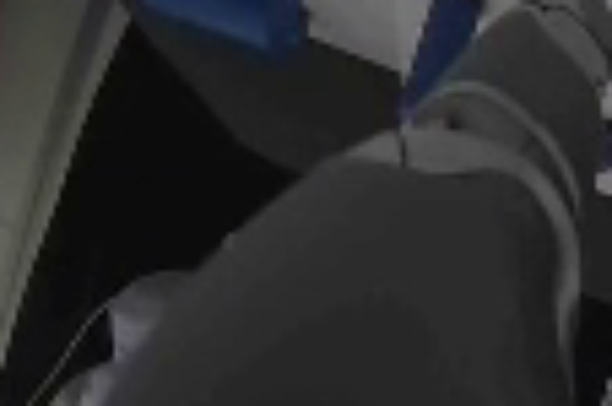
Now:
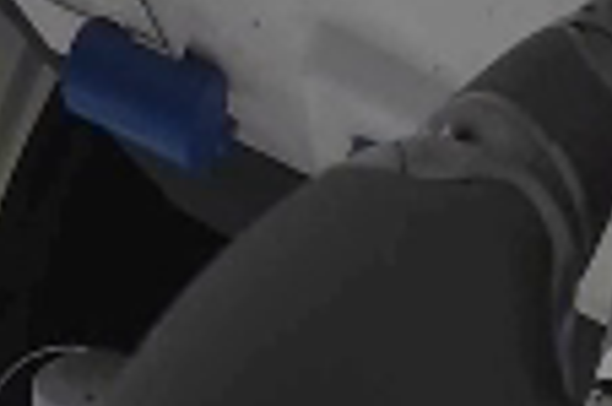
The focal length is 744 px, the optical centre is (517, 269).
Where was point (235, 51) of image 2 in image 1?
out of view
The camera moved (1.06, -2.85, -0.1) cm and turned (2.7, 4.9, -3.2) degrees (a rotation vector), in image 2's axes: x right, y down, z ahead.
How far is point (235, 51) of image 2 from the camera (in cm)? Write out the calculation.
Same point in image 1: out of view, so can't triangulate
Depth: about 22.9 cm
